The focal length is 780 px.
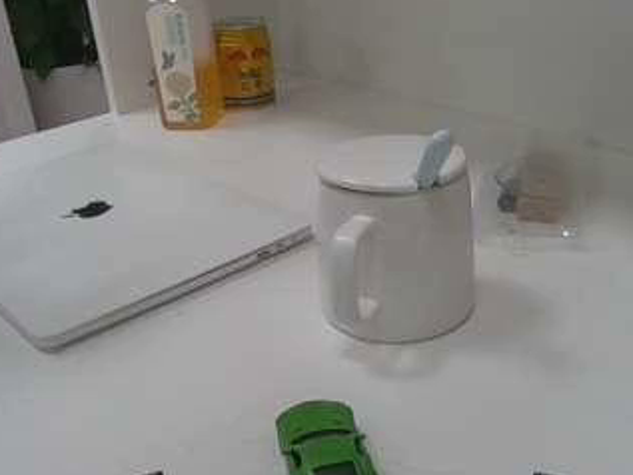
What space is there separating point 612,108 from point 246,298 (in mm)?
364

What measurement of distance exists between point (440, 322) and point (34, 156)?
1.637ft

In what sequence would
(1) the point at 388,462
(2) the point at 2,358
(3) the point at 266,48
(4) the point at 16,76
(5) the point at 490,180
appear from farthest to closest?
(4) the point at 16,76 > (3) the point at 266,48 > (5) the point at 490,180 > (2) the point at 2,358 > (1) the point at 388,462

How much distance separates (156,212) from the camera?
585 mm

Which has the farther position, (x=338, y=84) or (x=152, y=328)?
(x=338, y=84)

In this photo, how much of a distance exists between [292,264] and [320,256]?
0.082m

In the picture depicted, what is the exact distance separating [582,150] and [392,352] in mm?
335

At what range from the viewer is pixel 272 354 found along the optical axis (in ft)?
1.401

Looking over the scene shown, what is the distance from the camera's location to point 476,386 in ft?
1.268

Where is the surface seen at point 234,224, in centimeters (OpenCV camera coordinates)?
(-5.8, -0.8, 55.8)

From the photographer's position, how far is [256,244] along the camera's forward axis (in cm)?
52.9

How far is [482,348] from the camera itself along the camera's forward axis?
16.37 inches

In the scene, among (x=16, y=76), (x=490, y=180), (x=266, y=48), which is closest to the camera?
(x=490, y=180)

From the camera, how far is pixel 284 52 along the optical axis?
3.223 feet

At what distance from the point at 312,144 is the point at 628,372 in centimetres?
41.4

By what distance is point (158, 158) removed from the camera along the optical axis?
0.700 m

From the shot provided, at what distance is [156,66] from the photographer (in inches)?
30.83

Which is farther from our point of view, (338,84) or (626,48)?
(338,84)

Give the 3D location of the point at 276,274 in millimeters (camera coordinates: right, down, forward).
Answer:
(-26, 25, 511)

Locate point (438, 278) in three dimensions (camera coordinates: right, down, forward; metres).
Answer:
(0.065, 0.022, 0.414)

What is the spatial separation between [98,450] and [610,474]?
232 mm

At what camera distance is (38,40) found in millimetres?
2459

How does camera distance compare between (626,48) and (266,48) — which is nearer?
(626,48)
